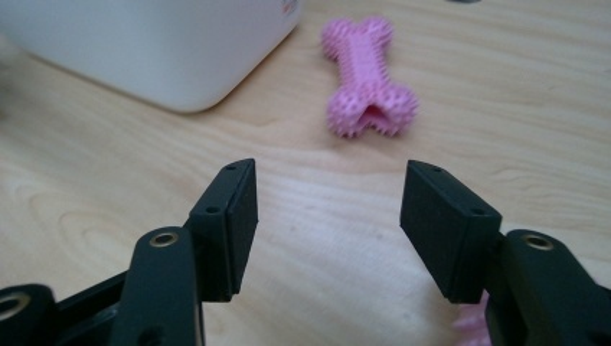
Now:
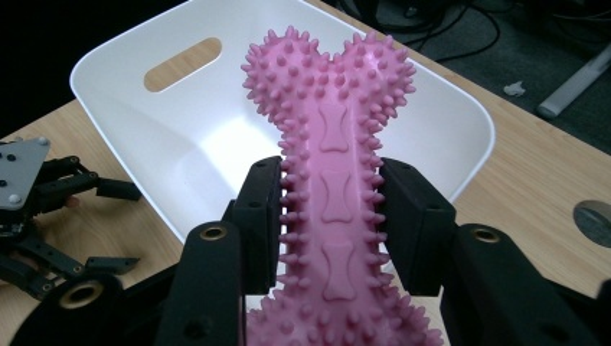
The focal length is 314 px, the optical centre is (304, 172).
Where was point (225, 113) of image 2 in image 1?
out of view
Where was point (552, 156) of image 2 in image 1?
out of view
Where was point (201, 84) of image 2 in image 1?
out of view
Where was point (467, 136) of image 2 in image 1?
out of view
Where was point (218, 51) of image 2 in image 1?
out of view
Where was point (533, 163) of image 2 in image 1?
out of view
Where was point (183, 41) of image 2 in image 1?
out of view
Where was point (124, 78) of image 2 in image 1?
out of view
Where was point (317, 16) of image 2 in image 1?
out of view
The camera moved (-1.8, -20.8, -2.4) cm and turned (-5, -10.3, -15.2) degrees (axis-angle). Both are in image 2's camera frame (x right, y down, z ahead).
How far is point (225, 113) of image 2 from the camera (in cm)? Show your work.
In image 1: out of view, so can't triangulate
Estimated depth ≈ 36.2 cm
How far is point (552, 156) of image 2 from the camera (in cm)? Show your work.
In image 1: out of view, so can't triangulate
Estimated depth ≈ 34.0 cm
